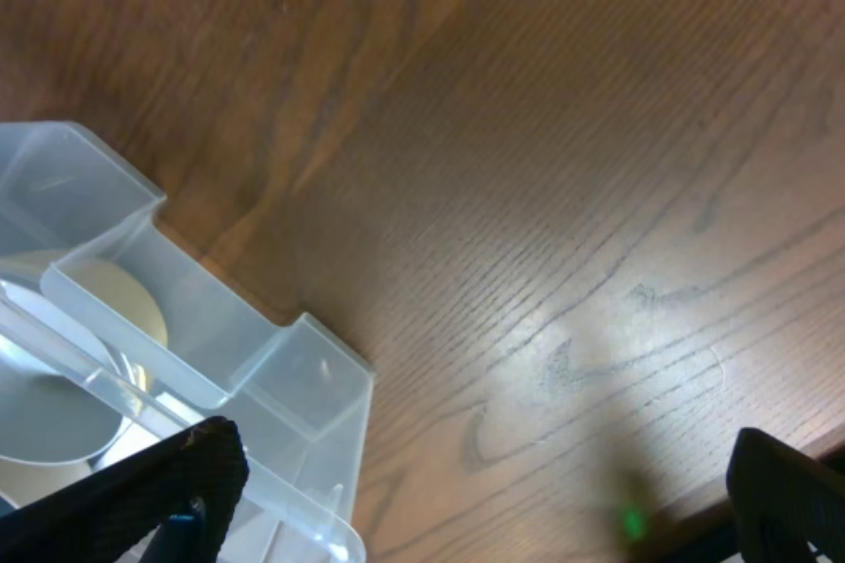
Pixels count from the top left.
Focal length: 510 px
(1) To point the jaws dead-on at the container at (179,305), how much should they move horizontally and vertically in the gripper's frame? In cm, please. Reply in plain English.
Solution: To line the gripper up with the container at (179,305) in its own frame, it should move 19.0 cm left and 7.6 cm down.
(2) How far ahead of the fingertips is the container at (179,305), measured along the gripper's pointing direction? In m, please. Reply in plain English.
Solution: Depth-wise, along the approach, the container at (179,305) lies in front of the fingers by 0.209 m.
